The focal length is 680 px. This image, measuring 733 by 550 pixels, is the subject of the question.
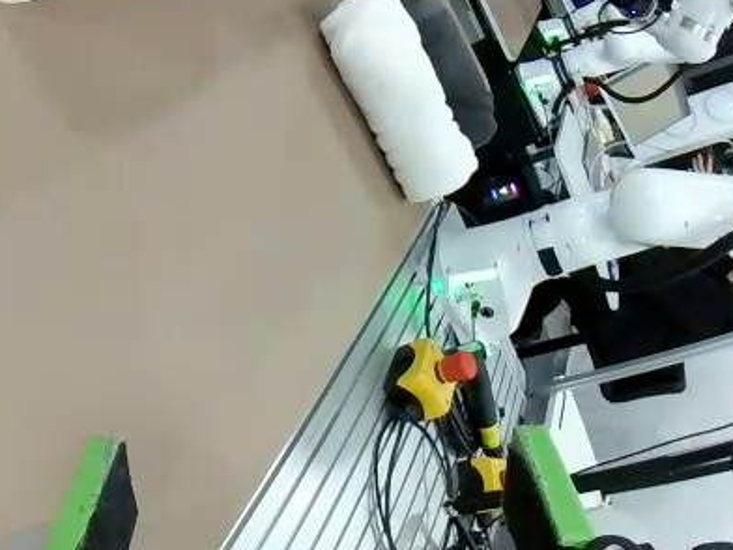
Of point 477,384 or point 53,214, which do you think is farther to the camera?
point 477,384

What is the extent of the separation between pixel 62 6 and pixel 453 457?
0.79 m

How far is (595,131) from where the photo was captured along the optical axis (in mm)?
2780

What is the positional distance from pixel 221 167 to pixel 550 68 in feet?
5.99

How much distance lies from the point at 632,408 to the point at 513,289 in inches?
86.36

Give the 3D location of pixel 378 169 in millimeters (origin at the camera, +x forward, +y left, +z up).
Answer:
(658, -13, 103)

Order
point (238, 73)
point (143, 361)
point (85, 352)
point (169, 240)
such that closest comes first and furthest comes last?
point (85, 352)
point (143, 361)
point (169, 240)
point (238, 73)

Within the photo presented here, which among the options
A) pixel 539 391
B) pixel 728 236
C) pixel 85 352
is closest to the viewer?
pixel 85 352

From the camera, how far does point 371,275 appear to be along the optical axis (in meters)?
0.59

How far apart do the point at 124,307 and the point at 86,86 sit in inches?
5.24

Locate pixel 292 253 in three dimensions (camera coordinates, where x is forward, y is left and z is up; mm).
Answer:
(495, 54, 16)

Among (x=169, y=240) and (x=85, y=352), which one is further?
(x=169, y=240)

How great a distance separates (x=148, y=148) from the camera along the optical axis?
0.40m

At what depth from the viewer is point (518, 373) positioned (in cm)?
130.0

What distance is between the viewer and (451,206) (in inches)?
47.77

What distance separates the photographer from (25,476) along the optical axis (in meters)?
0.27

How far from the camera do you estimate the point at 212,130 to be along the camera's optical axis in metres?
0.45

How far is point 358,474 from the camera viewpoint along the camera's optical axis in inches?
29.39

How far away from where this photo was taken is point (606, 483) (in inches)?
29.21

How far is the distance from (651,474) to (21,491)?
678 mm

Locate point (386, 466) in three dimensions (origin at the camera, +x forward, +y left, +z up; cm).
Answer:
(79.7, -2.6, -23.1)

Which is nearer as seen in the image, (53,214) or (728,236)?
(53,214)

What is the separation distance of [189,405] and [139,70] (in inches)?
8.37
